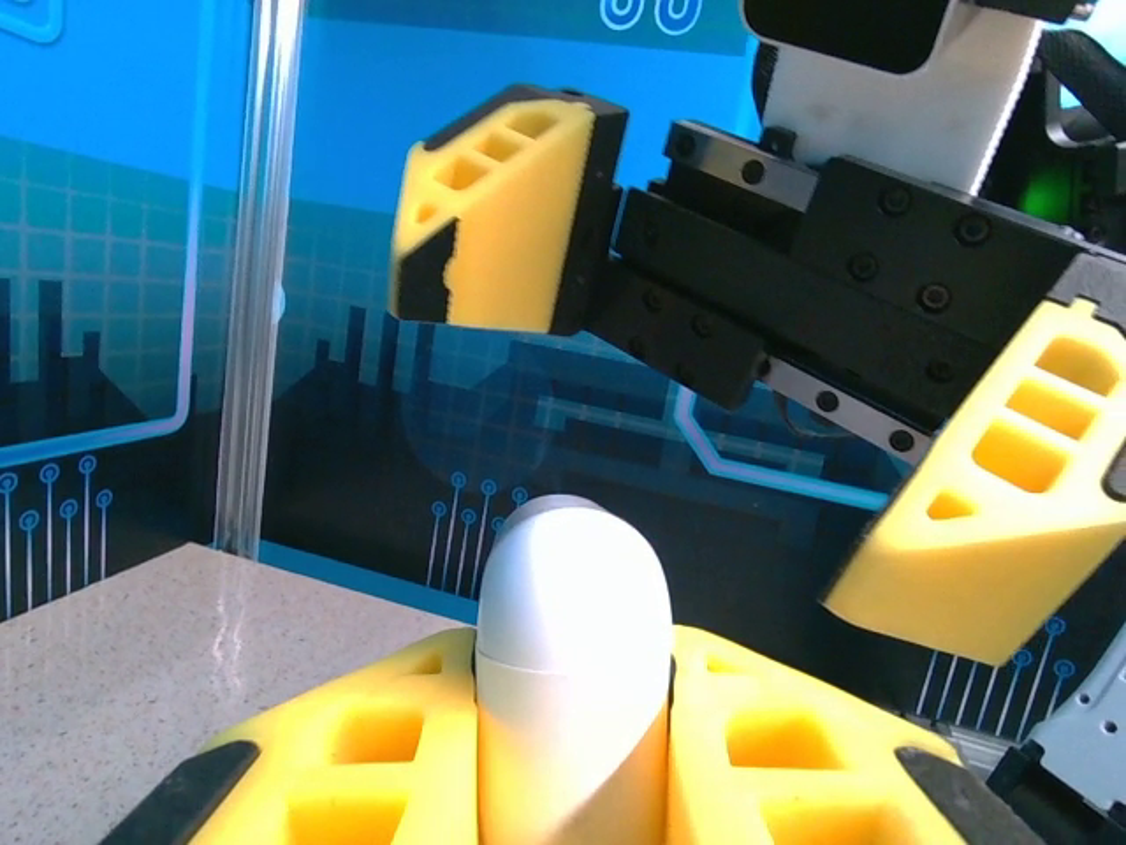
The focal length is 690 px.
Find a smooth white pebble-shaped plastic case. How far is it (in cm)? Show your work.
Pixel: (572, 659)
Edge pixels: (475, 670), (669, 670)
Apparent size = 669 − 475 = 194 px
Real size ≈ 2.0 cm
Distance from the camera = focal length × real size ÷ apparent size = 690 × 2.0 ÷ 194 = 7.1 cm
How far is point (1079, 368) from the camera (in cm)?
10.8
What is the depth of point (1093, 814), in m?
0.331
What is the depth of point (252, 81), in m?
0.720
